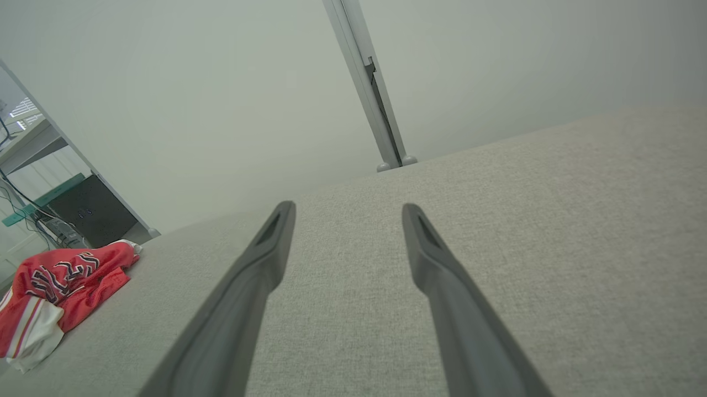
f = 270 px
Prompt: Estimate the real-world distance between the spot at pixel (301, 284) and the spot at pixel (368, 98). I need it in centimeters. A rough figure will do. Number only.
Response: 49

Prompt: What distance is the garment at (66, 281) from the camera at, in centimeters? A rough figure will do. Number only.
Response: 40

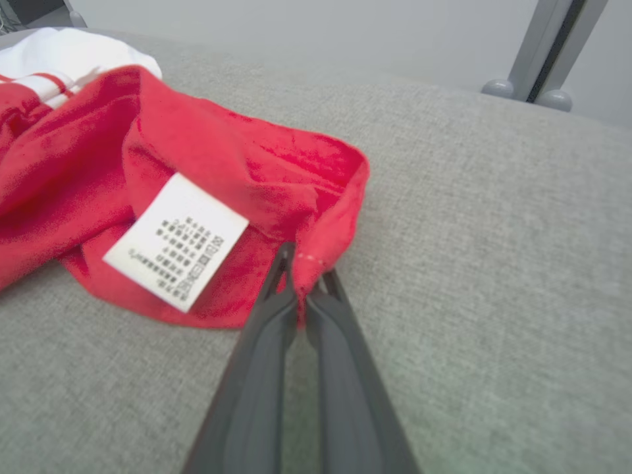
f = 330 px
Prompt: Estimate the real-world distance between the spot at pixel (342, 164) and the spot at pixel (99, 309). I need it in centimeters. A rough figure will do. Number only.
Response: 10

Prompt: What distance is the red hem at (307, 263) from the camera at, in centimeters? A rough figure will do. Number only.
Response: 9

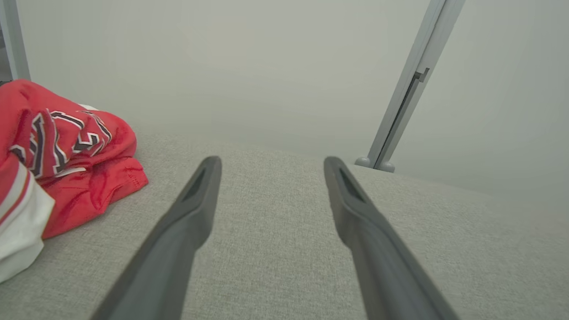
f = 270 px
Prompt: Estimate the real-world distance between the spot at pixel (128, 155) and the counter at (480, 230). I need it in centimeters. A rough figure will do. Number only.
Response: 44

Prompt: What distance is the spot at pixel (20, 166) from the camera at, in centimeters? A rough figure will do. Number only.
Response: 19

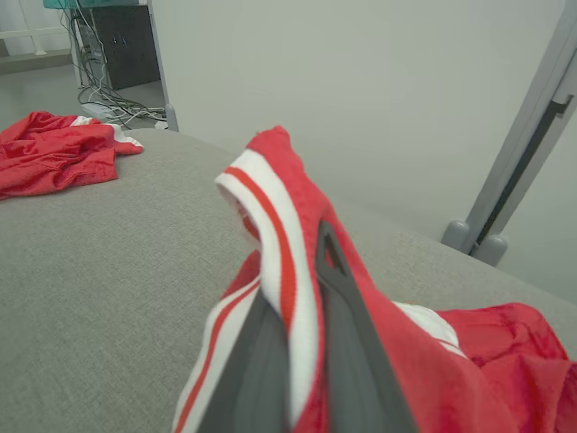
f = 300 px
Prompt: Estimate the real-world distance between the spot at pixel (2, 113) and the spot at pixel (197, 194). I need it in centimeters. A rough figure will do. Number only.
Response: 190

Prompt: What distance is the spot at pixel (101, 101) from the camera at, in centimeters? A rough figure will do. Number only.
Response: 166

